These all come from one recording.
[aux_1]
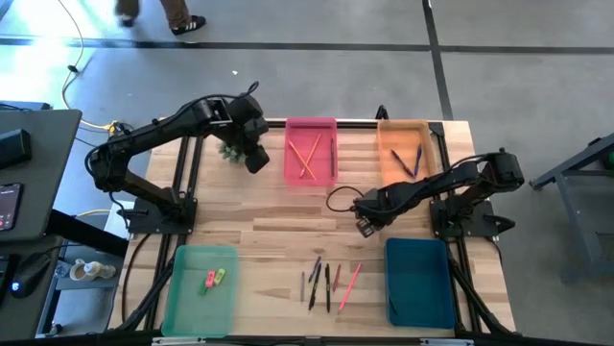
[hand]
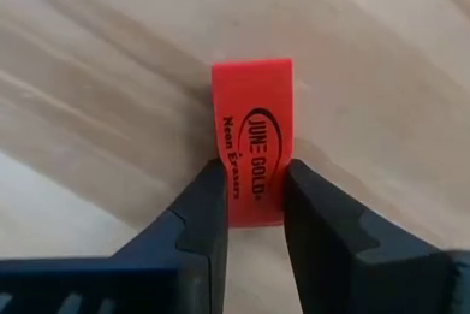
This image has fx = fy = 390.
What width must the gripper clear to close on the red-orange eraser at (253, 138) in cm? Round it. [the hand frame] Approximately 2cm.
